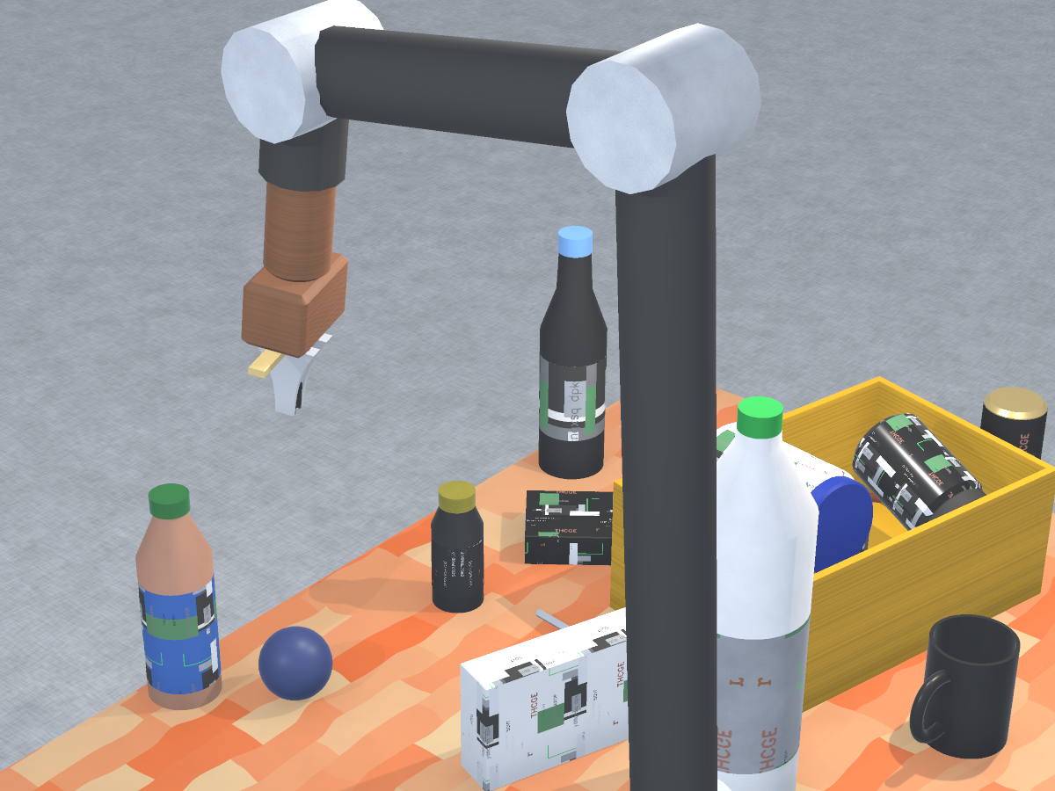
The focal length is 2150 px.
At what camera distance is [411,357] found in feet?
11.894

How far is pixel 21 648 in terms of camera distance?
2.874m

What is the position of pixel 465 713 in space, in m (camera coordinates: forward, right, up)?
(1.552, -0.045, -0.230)

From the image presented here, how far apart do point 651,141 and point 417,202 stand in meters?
3.121

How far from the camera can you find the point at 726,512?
1427mm

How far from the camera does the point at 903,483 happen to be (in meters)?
1.732

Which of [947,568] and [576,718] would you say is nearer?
[576,718]

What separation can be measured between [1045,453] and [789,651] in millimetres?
1986

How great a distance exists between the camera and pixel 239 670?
168.6cm

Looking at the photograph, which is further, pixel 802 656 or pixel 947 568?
pixel 947 568

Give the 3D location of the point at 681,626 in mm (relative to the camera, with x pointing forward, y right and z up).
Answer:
(1254, 90, -135)

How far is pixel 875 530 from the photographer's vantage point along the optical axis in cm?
186.9

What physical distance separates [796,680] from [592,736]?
6.97 inches

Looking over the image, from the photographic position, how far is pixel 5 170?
4.330m

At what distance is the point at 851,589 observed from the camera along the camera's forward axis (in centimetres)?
162.0

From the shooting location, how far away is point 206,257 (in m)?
3.974

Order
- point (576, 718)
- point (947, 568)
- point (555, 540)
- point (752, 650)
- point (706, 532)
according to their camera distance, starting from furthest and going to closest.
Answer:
point (555, 540) → point (947, 568) → point (576, 718) → point (752, 650) → point (706, 532)

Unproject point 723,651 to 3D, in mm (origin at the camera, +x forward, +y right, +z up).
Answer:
(1468, 134, -175)

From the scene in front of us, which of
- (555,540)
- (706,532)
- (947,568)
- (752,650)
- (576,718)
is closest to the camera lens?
(706,532)

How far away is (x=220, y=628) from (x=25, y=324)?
102.4 cm

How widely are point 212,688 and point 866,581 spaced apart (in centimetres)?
50.6

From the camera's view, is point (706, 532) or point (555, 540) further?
point (555, 540)

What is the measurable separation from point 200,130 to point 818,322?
149.6 cm
